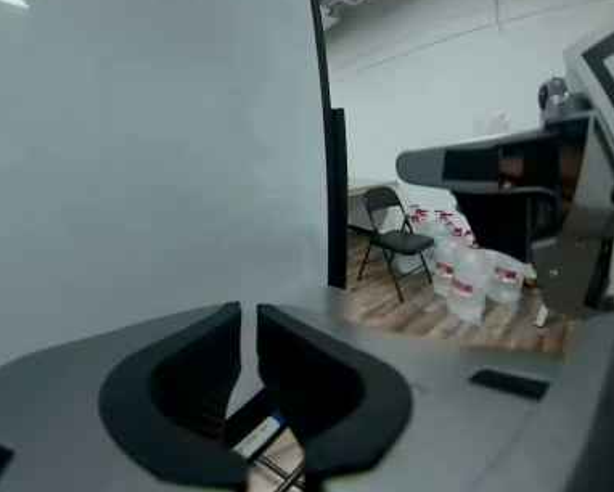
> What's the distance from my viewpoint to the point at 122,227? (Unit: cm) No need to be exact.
Depth: 11cm.
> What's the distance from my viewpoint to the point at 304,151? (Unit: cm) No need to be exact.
Depth: 26cm.
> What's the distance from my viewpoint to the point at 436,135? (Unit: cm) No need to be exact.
Depth: 220cm.
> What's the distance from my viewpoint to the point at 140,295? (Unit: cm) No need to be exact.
Depth: 13cm.
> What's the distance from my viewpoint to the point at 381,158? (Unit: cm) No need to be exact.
Depth: 281cm.
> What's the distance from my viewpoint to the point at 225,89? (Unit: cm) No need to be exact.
Depth: 15cm.
